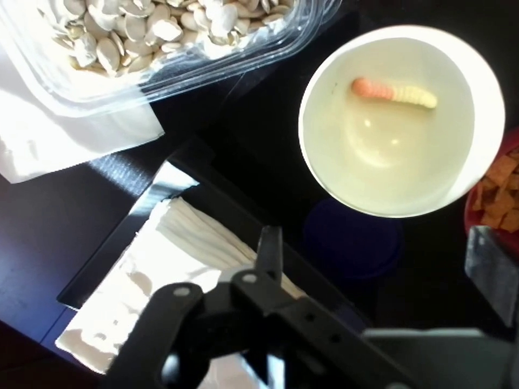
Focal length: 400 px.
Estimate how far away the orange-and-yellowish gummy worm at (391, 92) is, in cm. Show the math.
Real size ≈ 5.7 cm
Opposite edges: (350, 85), (437, 100)
Size in pixels = √((437 - 350)² + (100 - 85)²) = 88 px
Distance from the camera = focal length × real size / size in pixels = 400 × 5.7 / 88 = 25.9 cm
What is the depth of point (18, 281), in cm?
45.0
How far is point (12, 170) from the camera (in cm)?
36.2
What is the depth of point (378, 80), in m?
0.255
